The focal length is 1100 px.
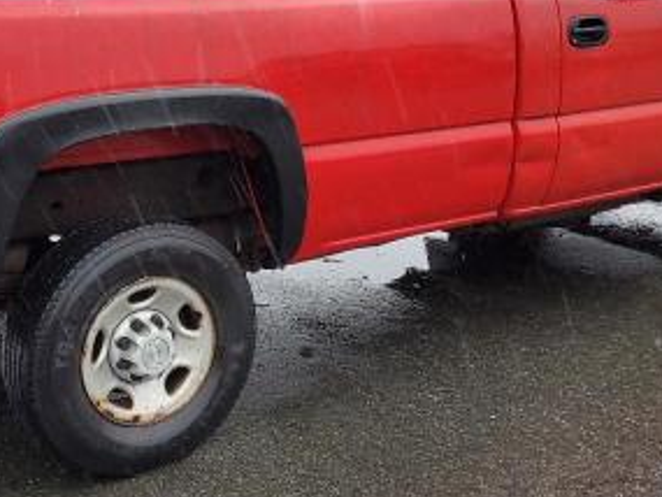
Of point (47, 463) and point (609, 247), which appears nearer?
point (47, 463)

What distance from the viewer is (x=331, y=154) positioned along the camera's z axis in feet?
11.8

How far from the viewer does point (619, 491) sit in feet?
11.5

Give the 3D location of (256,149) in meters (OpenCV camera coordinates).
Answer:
(-0.24, -0.31, 3.50)

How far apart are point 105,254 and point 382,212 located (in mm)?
1052

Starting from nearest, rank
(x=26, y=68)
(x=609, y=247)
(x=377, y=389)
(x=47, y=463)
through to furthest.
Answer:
(x=26, y=68)
(x=47, y=463)
(x=377, y=389)
(x=609, y=247)

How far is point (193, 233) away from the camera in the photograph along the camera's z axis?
343 centimetres

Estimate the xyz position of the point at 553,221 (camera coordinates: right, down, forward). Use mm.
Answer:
(911, -114, 4624)

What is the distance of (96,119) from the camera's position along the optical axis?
3041 mm

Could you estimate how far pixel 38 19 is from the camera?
2905 millimetres

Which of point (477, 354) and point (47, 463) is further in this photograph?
point (477, 354)

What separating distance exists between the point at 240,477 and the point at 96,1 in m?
1.55

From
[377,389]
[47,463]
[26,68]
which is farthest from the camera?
[377,389]

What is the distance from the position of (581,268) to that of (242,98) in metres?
2.83

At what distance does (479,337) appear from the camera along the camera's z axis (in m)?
4.73

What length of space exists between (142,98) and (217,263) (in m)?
0.62

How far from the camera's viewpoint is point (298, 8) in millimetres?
3419

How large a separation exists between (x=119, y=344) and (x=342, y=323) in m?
1.67

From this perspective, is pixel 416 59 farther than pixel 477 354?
No

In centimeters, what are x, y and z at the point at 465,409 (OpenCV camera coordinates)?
(48, 57, 405)

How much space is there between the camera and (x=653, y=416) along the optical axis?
13.2ft

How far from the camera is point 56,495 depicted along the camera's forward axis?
3.38 meters

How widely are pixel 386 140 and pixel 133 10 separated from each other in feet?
3.42
